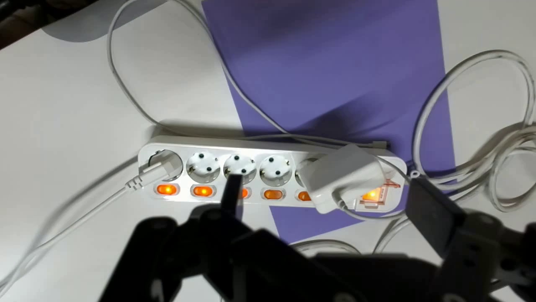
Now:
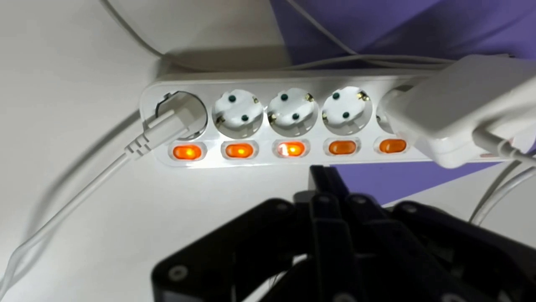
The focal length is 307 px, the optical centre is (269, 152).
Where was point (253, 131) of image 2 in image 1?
[213, 179]
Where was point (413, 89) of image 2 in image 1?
[316, 161]
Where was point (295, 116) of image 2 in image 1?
[243, 171]
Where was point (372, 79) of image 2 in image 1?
[292, 153]
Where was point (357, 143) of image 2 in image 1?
[283, 192]
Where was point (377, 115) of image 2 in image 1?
[295, 175]
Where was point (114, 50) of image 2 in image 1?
[124, 116]
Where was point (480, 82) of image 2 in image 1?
[344, 164]
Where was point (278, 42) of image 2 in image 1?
[236, 121]
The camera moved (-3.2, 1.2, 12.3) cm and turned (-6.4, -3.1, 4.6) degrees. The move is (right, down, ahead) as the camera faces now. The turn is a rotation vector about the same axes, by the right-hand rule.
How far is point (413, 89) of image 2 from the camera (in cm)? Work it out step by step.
Same point in image 1: (316, 161)
Lens distortion: small
Corrected for the turn = (316, 161) rotated by (6.4, 3.1, -4.6) degrees = (333, 122)
Parallax in x = 333 - 413 = -80 px
Pixels from centre = 333 - 269 = 64 px
Depth = (focal length × move right - pixels from centre × move ahead) / parallax = (307 × (-3.2) - 64 × 12.3) / (-80) = (-982.4 - 787.2) / (-80) = -1769.6 / (-80) = 22.1 cm
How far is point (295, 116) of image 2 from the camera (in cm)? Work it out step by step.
Same point in image 1: (243, 171)
Lens distortion: small
Corrected for the turn = (243, 171) rotated by (6.4, 3.1, -4.6) degrees = (260, 138)
Parallax in x = 260 - 295 = -35 px
Pixels from centre = 260 - 269 = -9 px
Depth = (focal length × move right - pixels from centre × move ahead) / parallax = (307 × (-3.2) - (-9) × 12.3) / (-35) = (-982.4 - (-110.7)) / (-35) = -871.7 / (-35) = 24.9 cm
